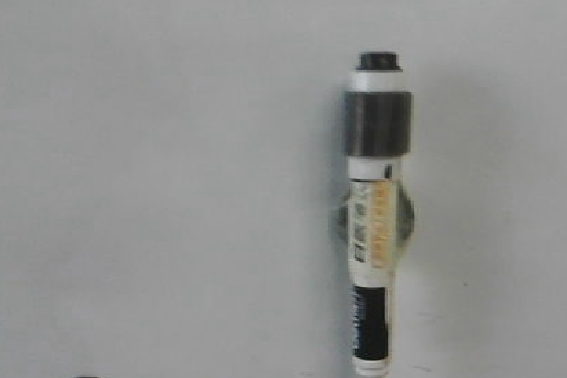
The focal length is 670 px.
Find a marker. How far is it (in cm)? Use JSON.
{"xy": [378, 101], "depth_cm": 22.2}
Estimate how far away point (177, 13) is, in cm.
24.2
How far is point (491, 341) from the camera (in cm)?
28.0
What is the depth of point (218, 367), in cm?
28.6
